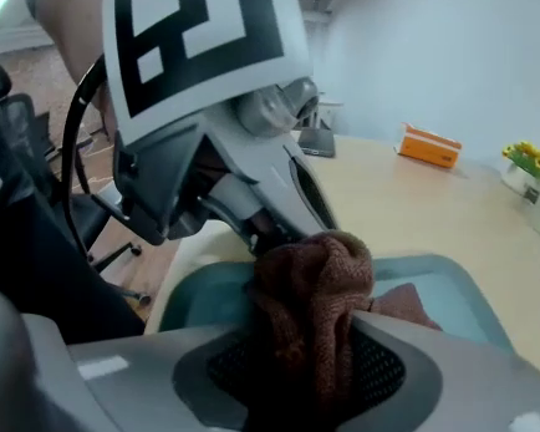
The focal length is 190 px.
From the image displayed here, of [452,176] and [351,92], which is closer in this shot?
[452,176]

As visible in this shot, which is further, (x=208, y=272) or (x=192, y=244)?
(x=192, y=244)

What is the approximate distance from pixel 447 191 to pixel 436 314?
289 millimetres

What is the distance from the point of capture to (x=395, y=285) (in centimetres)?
12.8

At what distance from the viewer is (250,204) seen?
0.279 ft

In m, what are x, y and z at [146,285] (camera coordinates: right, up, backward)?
(-0.752, -0.404, -1.028)

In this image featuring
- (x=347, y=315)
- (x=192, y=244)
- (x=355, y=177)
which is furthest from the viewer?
(x=355, y=177)

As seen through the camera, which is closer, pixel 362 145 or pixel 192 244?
pixel 192 244

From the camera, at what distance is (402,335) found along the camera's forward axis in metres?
0.056

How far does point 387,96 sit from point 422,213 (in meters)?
1.821

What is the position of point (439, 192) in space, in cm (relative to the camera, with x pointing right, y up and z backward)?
(30.6, 4.5, -25.2)

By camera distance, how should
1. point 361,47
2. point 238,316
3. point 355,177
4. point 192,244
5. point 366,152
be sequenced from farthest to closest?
point 361,47, point 366,152, point 355,177, point 192,244, point 238,316

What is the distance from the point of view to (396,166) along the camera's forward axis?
330 millimetres

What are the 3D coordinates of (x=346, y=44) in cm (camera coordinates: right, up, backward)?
(103.9, 270.8, -213.3)

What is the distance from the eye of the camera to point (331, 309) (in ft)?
0.255

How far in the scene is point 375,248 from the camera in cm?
16.4

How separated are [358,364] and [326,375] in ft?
0.061

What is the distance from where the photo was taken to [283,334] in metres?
0.081

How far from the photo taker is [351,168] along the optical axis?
1.013 ft

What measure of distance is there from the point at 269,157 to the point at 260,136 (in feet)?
0.034

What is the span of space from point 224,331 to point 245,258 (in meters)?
0.088

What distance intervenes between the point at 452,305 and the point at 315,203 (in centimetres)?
15.1

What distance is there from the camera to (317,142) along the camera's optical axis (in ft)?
1.260
